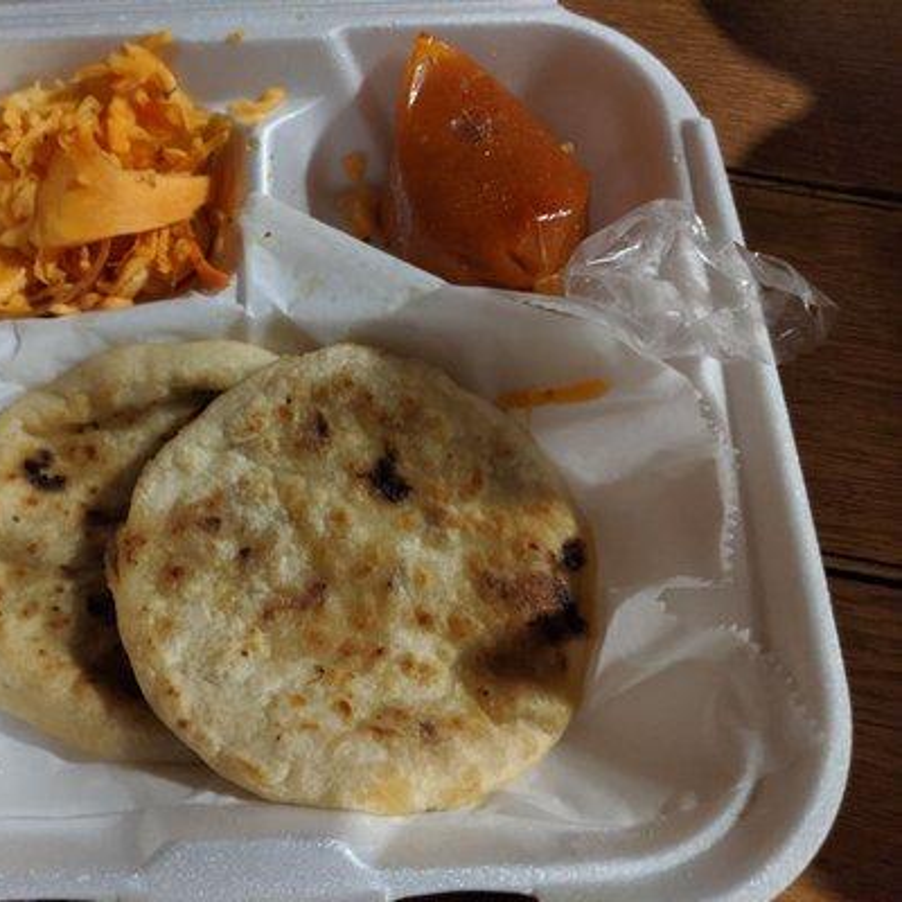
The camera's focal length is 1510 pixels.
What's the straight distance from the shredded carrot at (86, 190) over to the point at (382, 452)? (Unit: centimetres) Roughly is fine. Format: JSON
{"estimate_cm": 10}

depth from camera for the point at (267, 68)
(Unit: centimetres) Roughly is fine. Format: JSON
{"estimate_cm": 41}

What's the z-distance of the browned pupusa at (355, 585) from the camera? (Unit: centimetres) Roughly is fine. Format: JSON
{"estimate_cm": 33}

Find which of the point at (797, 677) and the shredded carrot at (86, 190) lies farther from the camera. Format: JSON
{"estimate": "shredded carrot at (86, 190)"}

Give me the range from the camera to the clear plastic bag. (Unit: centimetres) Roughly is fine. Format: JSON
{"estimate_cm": 34}

